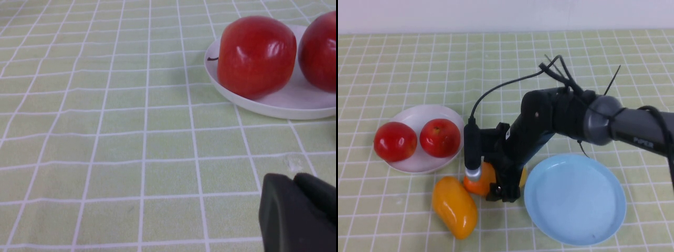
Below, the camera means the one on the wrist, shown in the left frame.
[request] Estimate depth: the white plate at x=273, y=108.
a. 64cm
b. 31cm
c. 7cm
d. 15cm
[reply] b
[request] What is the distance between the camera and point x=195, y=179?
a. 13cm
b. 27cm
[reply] b
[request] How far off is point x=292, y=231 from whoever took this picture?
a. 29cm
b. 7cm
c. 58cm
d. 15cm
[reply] b
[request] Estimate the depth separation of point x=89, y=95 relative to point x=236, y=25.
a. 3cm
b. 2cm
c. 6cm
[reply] c
